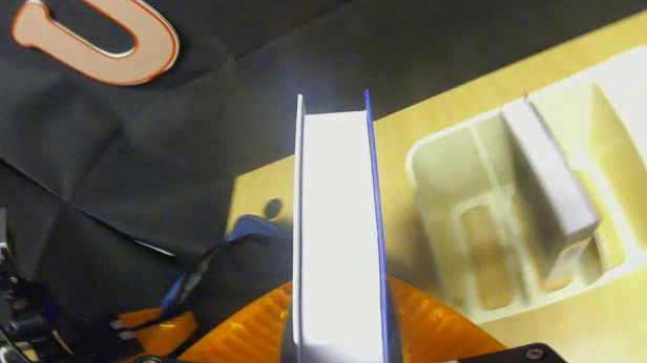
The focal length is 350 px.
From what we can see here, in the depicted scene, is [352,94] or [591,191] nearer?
[591,191]

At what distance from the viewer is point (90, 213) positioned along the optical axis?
68.7cm

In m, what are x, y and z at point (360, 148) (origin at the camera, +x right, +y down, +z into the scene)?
(0.015, -0.015, 0.135)

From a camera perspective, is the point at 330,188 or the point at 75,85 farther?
the point at 75,85

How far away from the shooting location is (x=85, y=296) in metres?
0.617

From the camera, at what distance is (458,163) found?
0.400 meters

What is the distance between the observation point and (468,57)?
469 mm

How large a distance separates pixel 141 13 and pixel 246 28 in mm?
156

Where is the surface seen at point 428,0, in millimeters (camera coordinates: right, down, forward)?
(137, -262, 363)

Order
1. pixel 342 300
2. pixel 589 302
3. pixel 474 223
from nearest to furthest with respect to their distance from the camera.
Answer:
pixel 342 300 < pixel 589 302 < pixel 474 223

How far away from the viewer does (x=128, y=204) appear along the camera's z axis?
732 millimetres

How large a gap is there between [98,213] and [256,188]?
0.416 metres

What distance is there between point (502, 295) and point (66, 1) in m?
0.769

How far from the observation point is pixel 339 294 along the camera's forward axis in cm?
11.4

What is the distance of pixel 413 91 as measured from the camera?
0.556m

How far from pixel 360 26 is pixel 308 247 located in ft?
1.296

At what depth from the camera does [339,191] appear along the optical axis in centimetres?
13.0

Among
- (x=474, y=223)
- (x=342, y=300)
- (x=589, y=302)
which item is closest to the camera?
(x=342, y=300)

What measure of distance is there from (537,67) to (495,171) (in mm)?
265

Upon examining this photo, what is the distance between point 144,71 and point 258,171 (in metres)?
0.402

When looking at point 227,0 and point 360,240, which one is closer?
point 360,240

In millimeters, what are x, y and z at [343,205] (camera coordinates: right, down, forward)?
(8, 10, 127)

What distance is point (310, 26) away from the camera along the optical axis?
40.9 centimetres
